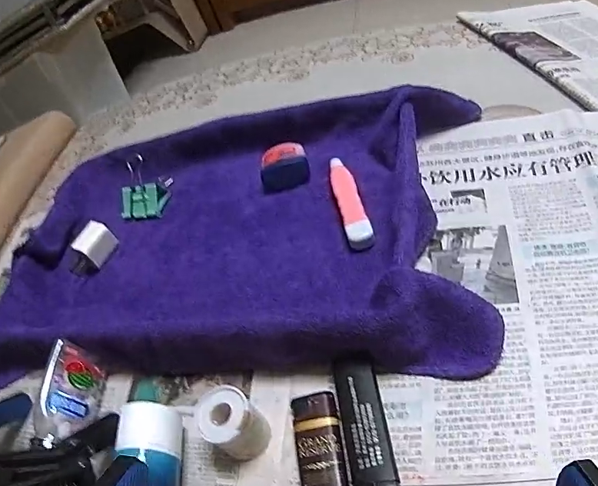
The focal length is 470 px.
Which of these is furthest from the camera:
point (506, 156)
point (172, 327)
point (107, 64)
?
point (107, 64)

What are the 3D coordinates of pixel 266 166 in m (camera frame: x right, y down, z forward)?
(-0.025, -0.057, 0.348)

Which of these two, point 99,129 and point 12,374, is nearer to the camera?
point 12,374

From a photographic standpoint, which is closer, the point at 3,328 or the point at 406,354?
the point at 406,354

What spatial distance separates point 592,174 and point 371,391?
0.208 metres

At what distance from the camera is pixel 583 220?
0.255 metres

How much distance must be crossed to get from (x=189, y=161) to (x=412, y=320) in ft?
0.905

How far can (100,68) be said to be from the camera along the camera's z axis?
1584mm

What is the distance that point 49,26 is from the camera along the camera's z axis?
3.781 ft

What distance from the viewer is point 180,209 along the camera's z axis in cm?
38.1

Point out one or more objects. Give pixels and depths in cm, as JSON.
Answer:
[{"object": "black lighter", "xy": [363, 434], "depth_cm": 20.1}]

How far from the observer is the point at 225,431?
0.204 meters

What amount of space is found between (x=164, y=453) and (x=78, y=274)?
214mm

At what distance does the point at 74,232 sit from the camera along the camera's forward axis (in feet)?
1.364

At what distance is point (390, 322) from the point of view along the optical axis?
211mm

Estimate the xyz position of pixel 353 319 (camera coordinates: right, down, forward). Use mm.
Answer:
(25, 35, 215)

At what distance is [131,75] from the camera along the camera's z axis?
208.7 centimetres
